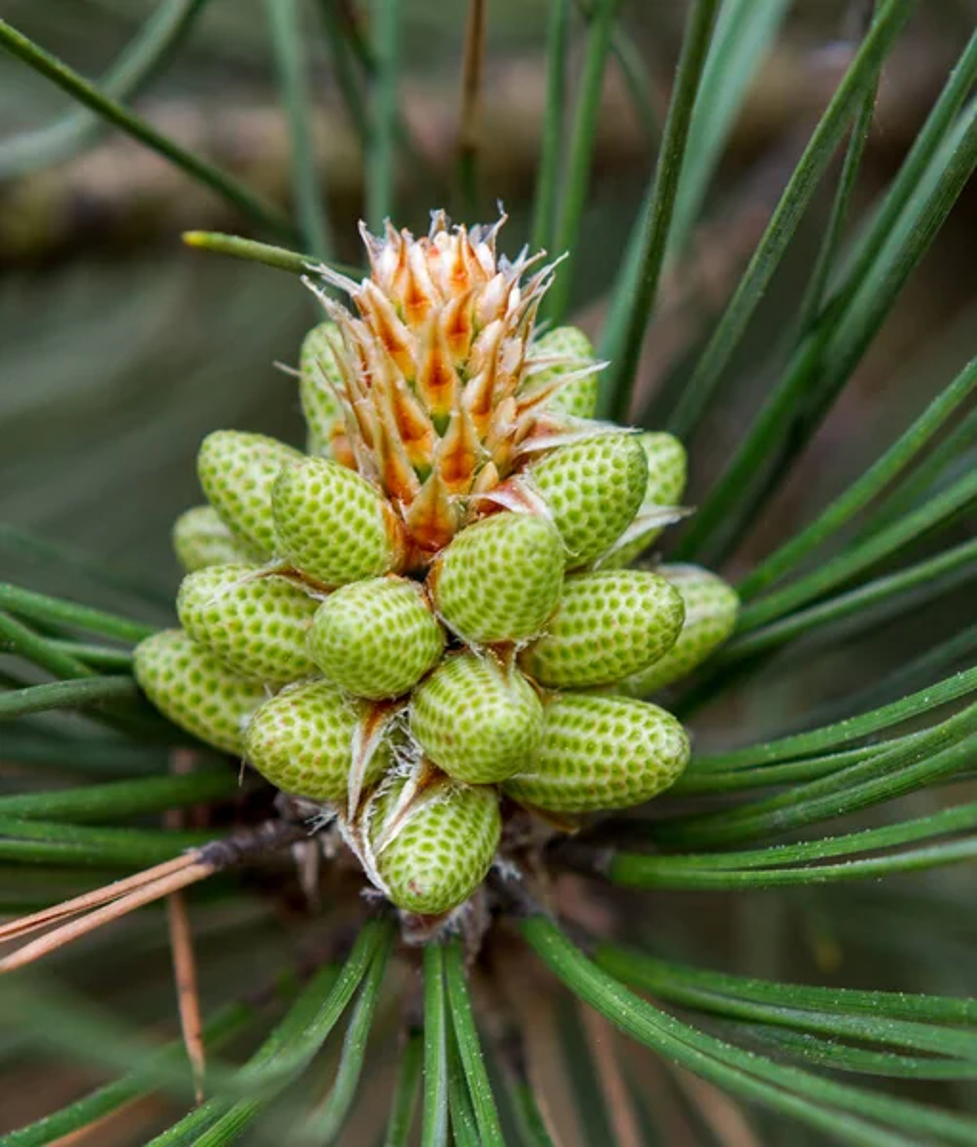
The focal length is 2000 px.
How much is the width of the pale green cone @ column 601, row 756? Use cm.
~0.7 centimeters
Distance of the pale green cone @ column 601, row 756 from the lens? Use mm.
~123 millimeters
